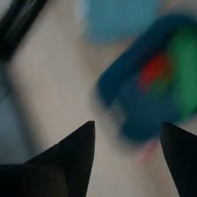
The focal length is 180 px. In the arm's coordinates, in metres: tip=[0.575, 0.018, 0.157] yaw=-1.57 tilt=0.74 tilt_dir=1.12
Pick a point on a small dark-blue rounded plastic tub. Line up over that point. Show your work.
Small dark-blue rounded plastic tub: pixel (171, 77)
Where the gripper would land: (185, 113)
Gap right in the image ≈ -0.023 m
Gap up in the image ≈ 0.042 m
Image right, in the arm's axes = (cos(yaw), sin(yaw)) = (cos(-1.57), sin(-1.57)) = (0.001, -1.000)
Image up, in the arm's axes = (-sin(yaw), cos(yaw)) = (1.000, 0.001)
Move = gap right * image right + gap up * image up = -0.023 * (0.001, -1.000) + 0.042 * (1.000, 0.001) = (0.042, 0.023) m
Goal = tip + move = (0.575, 0.018) + (0.042, 0.023) = (0.617, 0.041) m
Distance to move = sqrt(0.042^2 + 0.023^2) = 0.048 m
Lined up to begin with (within 0.02 m)? 0.048 >= 0.02, so no
